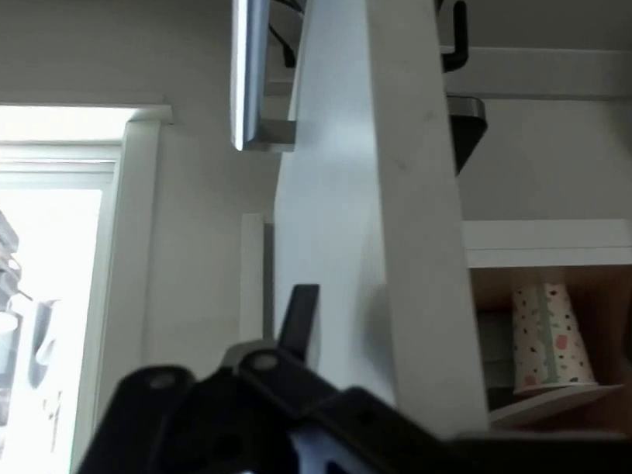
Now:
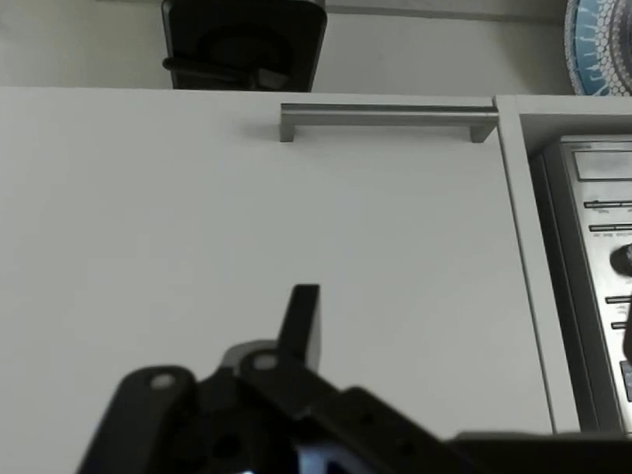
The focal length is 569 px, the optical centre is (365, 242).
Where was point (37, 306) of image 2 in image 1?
hidden
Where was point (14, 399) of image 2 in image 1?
out of view
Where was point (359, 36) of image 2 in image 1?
hidden
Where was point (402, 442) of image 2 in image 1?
on the gripper
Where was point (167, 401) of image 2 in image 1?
on the gripper
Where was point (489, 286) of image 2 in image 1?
out of view
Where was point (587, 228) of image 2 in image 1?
out of view
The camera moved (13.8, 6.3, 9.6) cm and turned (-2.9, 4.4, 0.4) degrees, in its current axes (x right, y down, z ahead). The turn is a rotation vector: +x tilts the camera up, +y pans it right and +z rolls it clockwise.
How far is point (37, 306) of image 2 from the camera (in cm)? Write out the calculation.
In image 1: hidden, so can't triangulate
Depth ≈ 38.7 cm
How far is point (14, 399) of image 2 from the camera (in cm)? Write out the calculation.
In image 1: out of view, so can't triangulate
Depth ≈ 36.8 cm
